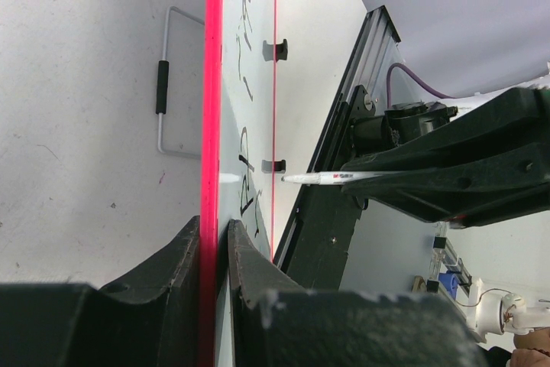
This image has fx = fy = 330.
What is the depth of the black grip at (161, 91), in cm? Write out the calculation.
Physical size ≈ 5.3 cm
Opposite edges: (160, 113), (163, 61)
Size in pixels = sqrt((163 - 160)^2 + (113 - 61)^2) = 52 px
Distance = focal length * physical size / size in pixels = 330 * 5.3 / 52 = 33.6 cm
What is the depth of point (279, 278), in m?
0.082
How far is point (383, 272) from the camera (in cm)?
64.1
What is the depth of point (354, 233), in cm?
57.1
